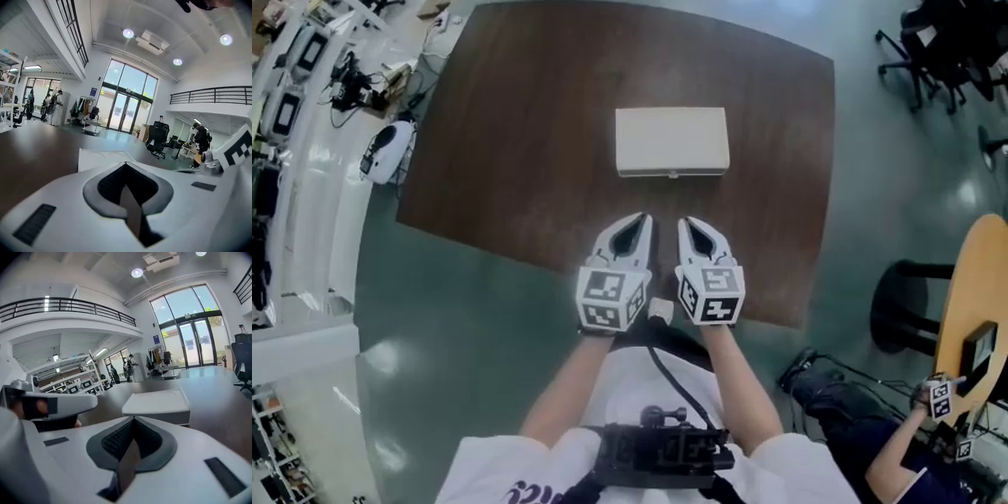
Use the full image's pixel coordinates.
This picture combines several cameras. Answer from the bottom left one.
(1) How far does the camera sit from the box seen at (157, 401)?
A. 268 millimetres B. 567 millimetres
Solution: A
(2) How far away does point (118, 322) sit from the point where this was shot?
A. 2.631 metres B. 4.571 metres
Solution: A
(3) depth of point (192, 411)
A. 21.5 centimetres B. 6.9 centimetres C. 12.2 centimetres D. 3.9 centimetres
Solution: A
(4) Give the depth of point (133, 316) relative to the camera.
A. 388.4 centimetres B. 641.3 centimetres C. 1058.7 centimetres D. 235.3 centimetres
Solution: A
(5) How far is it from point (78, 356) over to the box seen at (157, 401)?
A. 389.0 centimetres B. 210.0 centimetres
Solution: B
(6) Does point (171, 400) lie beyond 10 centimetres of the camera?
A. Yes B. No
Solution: A
